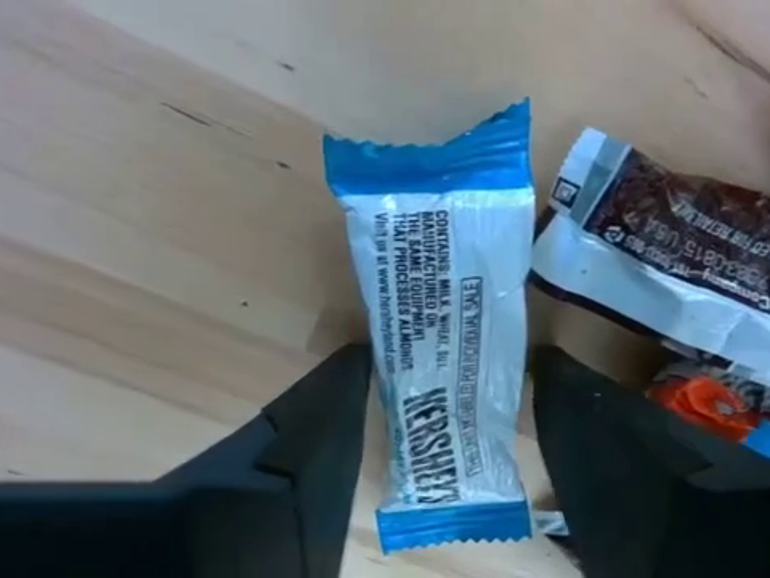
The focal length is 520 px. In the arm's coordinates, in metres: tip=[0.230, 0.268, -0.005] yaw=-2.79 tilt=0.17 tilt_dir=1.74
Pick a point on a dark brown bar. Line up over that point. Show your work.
Dark brown bar: at (737, 257)
Where the gripper would land: (462, 375)
Error right in the picture: about 0.044 m
Error up in the picture: about 0.032 m
Picture right, in the arm's axes = (cos(yaw), sin(yaw)) = (cos(-2.79), sin(-2.79)) = (-0.939, -0.344)
Picture up, in the arm's axes = (-sin(yaw), cos(yaw)) = (0.344, -0.939)
Move = error right * picture right + error up * picture up = 0.044 * (-0.939, -0.344) + 0.032 * (0.344, -0.939) = (-0.030, -0.045) m
Goal = tip + move = (0.230, 0.268) + (-0.030, -0.045) = (0.200, 0.223) m
Length of the move = sqrt((-0.030)^2 + (-0.045)^2) = 0.054 m
Lined up already (within 0.02 m)? 0.054 >= 0.02, so no
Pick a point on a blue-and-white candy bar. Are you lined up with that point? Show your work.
Blue-and-white candy bar: at (437, 321)
Where the gripper would land: (462, 375)
Error right in the picture: about -0.006 m
Error up in the picture: about 0.020 m
Picture right, in the arm's axes = (cos(yaw), sin(yaw)) = (cos(-2.79), sin(-2.79)) = (-0.939, -0.344)
Picture up, in the arm's axes = (-sin(yaw), cos(yaw)) = (0.344, -0.939)
Move = error right * picture right + error up * picture up = -0.006 * (-0.939, -0.344) + 0.020 * (0.344, -0.939) = (0.013, -0.017) m
Goal = tip + move = (0.230, 0.268) + (0.013, -0.017) = (0.243, 0.251) m
Length of the move = sqrt(0.013^2 + (-0.017)^2) = 0.021 m
Lined up (within 0.02 m)? 0.021 >= 0.02, so no
